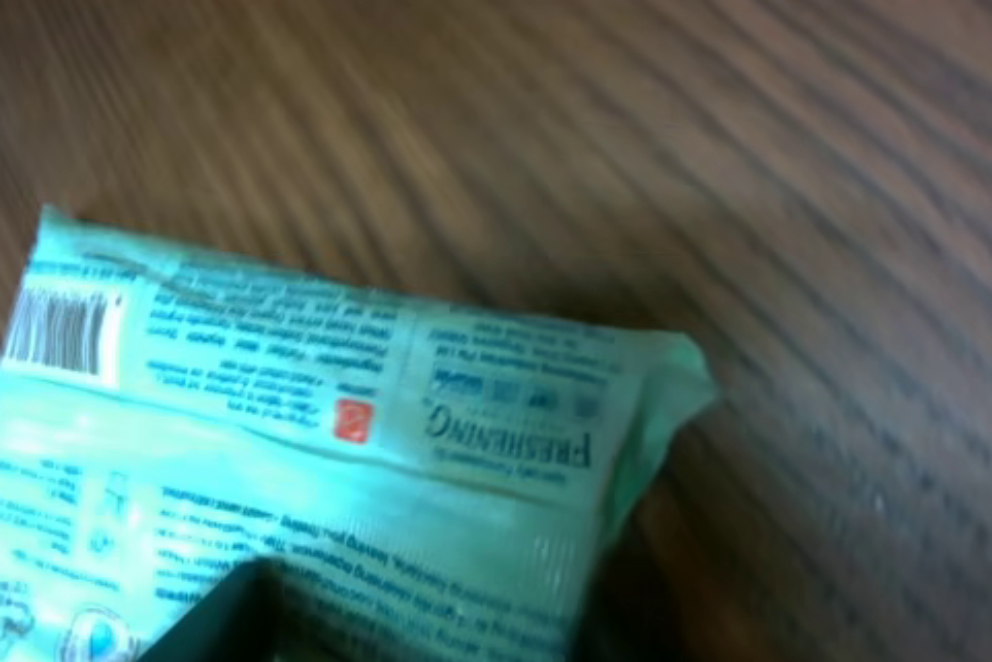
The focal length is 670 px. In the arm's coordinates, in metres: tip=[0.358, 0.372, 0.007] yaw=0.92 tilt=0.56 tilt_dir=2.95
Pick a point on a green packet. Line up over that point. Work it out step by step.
Green packet: at (390, 440)
Where the gripper would land: (409, 601)
Error right in the picture ~ 0.001 m
Error up in the picture ~ 0.023 m
Picture right, in the arm's axes = (cos(yaw), sin(yaw)) = (cos(0.92), sin(0.92)) = (0.606, 0.796)
Picture up, in the arm's axes = (-sin(yaw), cos(yaw)) = (-0.796, 0.606)
Move = error right * picture right + error up * picture up = 0.001 * (0.606, 0.796) + 0.023 * (-0.796, 0.606) = (-0.018, 0.015) m
Goal = tip + move = (0.358, 0.372) + (-0.018, 0.015) = (0.340, 0.387) m
Length of the move = sqrt((-0.018)**2 + 0.015**2) = 0.023 m
Already lined up (within 0.02 m)? 0.023 >= 0.02, so no
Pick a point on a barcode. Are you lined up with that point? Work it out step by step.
Barcode: at (56, 331)
Where the gripper would land: (409, 601)
Error right in the picture ~ -0.056 m
Error up in the picture ~ 0.039 m
Picture right, in the arm's axes = (cos(yaw), sin(yaw)) = (cos(0.92), sin(0.92)) = (0.606, 0.796)
Picture up, in the arm's axes = (-sin(yaw), cos(yaw)) = (-0.796, 0.606)
Move = error right * picture right + error up * picture up = -0.056 * (0.606, 0.796) + 0.039 * (-0.796, 0.606) = (-0.065, -0.021) m
Goal = tip + move = (0.358, 0.372) + (-0.065, -0.021) = (0.293, 0.351) m
Length of the move = sqrt((-0.065)**2 + (-0.021)**2) = 0.068 m
Lined up (within 0.02 m)? 0.068 >= 0.02, so no
